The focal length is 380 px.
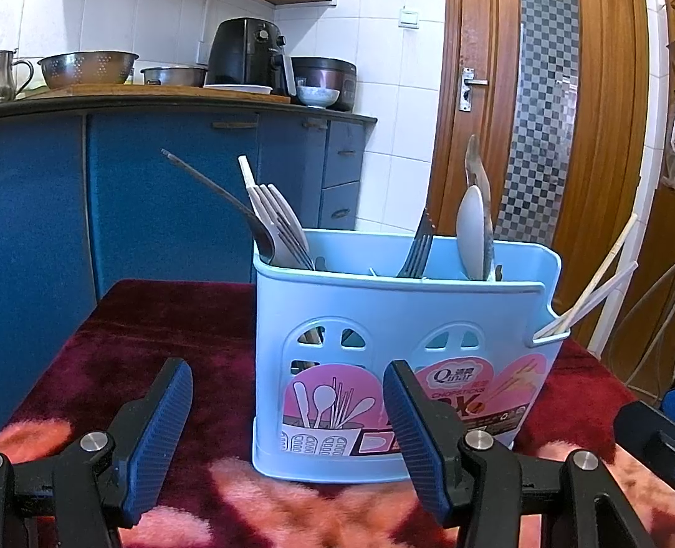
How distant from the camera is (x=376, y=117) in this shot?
1518 millimetres

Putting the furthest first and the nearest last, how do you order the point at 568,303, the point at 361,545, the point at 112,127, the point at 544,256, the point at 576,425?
the point at 568,303 > the point at 112,127 > the point at 576,425 > the point at 544,256 > the point at 361,545

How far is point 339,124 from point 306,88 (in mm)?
182

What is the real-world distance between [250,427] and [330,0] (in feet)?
5.715

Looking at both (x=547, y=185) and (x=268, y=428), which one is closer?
(x=268, y=428)

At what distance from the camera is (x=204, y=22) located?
1.150 metres

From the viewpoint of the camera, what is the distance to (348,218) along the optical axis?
1.588m

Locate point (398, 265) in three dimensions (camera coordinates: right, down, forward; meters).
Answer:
(0.037, -0.005, 0.231)

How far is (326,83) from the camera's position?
1.294m

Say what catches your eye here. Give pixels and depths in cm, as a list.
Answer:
- wooden door (543, 103): 123.6 cm
- light blue utensil holder (419, 308): 16.9 cm
- blue kitchen counter (45, 109): 36.7 cm
- dark red flowered cloth (294, 538): 16.7 cm

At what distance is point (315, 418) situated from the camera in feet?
0.622

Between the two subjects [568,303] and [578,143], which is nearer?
[578,143]

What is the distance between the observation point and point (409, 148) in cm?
151.3

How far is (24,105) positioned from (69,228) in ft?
0.675

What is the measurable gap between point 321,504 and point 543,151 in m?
1.510

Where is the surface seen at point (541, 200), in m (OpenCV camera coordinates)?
(0.826, -0.288, 1.365)

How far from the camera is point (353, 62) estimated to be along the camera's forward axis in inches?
57.75

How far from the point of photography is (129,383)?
260 millimetres
